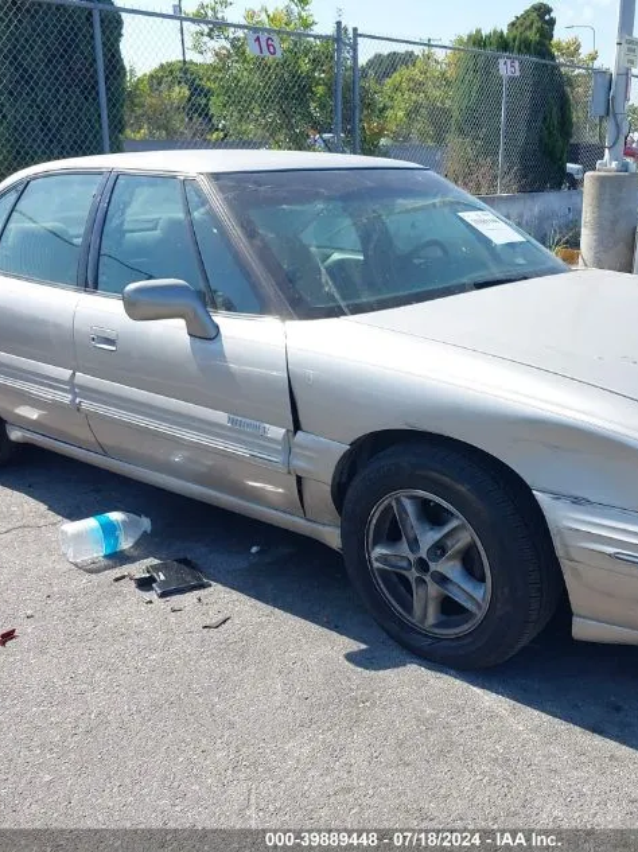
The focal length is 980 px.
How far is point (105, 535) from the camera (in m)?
4.047
